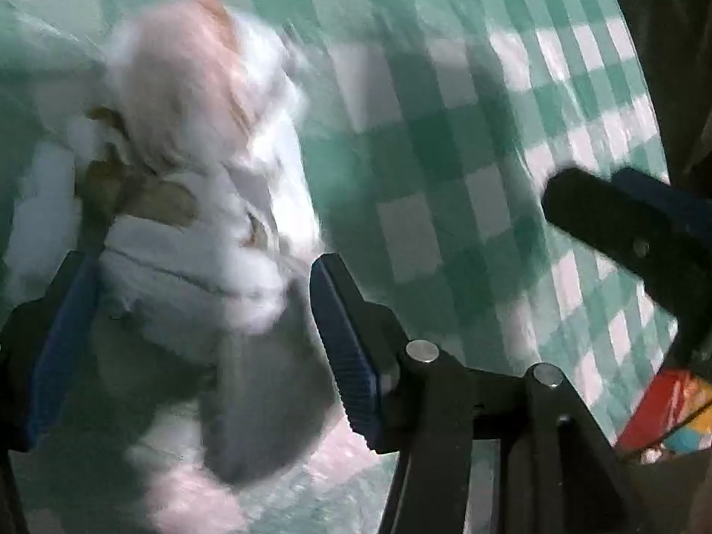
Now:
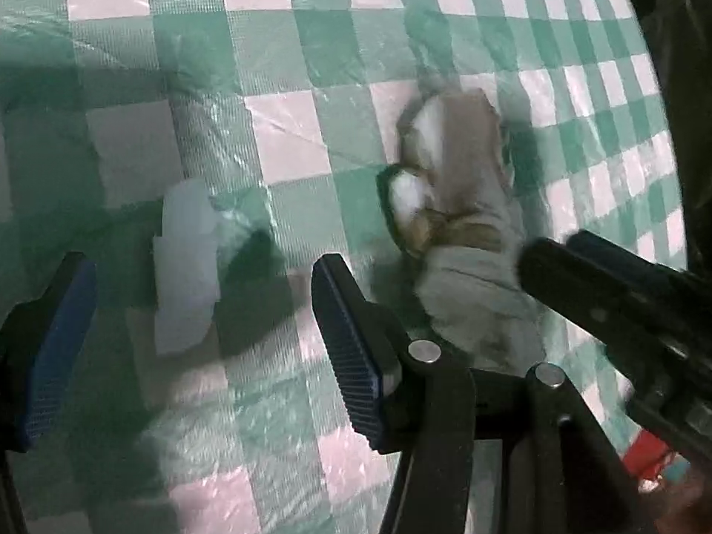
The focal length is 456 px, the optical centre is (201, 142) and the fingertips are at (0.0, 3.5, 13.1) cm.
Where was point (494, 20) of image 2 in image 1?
out of view
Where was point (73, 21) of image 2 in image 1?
out of view
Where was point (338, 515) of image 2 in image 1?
[327, 503]
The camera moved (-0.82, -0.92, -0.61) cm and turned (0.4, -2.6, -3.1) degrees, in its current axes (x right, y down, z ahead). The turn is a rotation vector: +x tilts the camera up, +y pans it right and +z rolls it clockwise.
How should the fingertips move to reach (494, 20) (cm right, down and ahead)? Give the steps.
Same point in image 1: out of view, so can't triangulate
Estimated depth ≈ 21.7 cm
Right of the camera ≈ 17.0 cm
Down from the camera ≈ -7.1 cm
Offset = (right, down, depth) − fingertips = (17.0, -7.1, 21.7) − (0.0, 3.5, 13.1) = (17.0, -10.6, 8.6) cm
Would the fingertips close on that exact spot? no
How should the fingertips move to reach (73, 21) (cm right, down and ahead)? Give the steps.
Same point in image 1: out of view, so can't triangulate
Estimated depth ≈ 15.3 cm
Right of the camera ≈ -4.5 cm
Down from the camera ≈ -4.3 cm
Offset = (right, down, depth) − fingertips = (-4.5, -4.3, 15.3) − (0.0, 3.5, 13.1) = (-4.5, -7.8, 2.2) cm
Would the fingertips close on that exact spot? no
